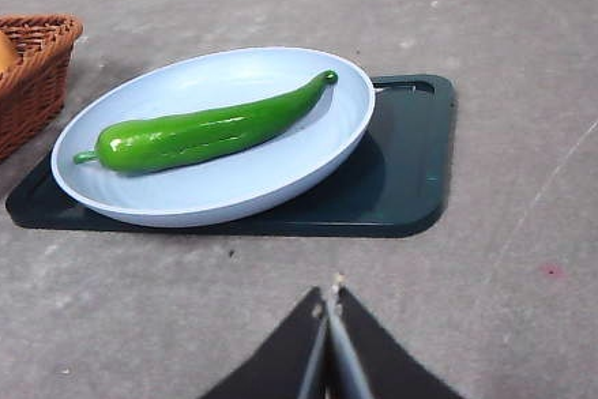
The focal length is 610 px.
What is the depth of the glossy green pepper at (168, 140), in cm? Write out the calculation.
Physical size ≈ 15.4 cm
Edges: (77, 163), (316, 103)
Apparent size = √((316 − 77)² + (163 − 103)²) = 246 px
Distance from the camera = focal length × physical size ÷ apparent size = 610 × 15.4 ÷ 246 = 38.2 cm
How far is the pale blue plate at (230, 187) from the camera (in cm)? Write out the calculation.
Physical size ≈ 19.1 cm
Edges: (53, 176), (374, 101)
Apparent size = √((374 − 53)² + (176 − 101)²) = 330 px
Distance from the camera = focal length × physical size ÷ apparent size = 610 × 19.1 ÷ 330 = 35.3 cm
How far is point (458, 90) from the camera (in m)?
0.423
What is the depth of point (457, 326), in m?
0.265
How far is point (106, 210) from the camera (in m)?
0.325
